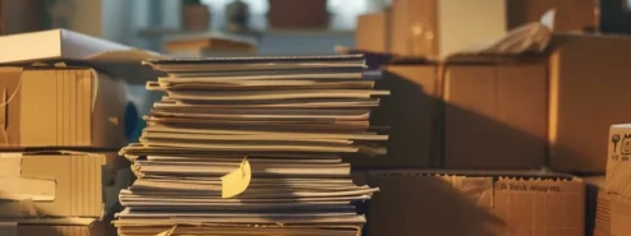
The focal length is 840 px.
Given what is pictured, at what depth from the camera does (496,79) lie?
154 centimetres

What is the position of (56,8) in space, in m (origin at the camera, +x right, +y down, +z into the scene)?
(-0.81, -0.34, 2.68)

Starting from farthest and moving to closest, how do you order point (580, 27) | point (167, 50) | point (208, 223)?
point (167, 50) > point (580, 27) > point (208, 223)

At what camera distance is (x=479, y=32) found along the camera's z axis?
207 centimetres

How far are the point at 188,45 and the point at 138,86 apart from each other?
0.22m

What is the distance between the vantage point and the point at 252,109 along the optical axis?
1.37 meters

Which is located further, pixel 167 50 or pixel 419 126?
pixel 167 50

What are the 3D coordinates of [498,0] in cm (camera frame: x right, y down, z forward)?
(47, -30, 213)

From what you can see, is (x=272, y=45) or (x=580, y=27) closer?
(x=580, y=27)

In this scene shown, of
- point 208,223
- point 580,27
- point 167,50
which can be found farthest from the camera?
point 167,50

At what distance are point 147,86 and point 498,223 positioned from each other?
2.05 feet

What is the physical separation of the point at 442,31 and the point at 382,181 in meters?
0.83

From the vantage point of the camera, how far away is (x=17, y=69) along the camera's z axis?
1464 mm

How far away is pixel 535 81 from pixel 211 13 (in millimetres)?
1604

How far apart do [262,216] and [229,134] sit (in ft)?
0.47

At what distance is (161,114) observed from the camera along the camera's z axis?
1.36 metres

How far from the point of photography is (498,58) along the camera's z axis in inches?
61.1

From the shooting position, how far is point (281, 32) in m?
2.78

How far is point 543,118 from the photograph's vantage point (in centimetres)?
154

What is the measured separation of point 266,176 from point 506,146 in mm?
484

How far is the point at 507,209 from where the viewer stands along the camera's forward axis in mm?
1370

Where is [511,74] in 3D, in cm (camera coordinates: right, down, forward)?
(37, -8, 155)
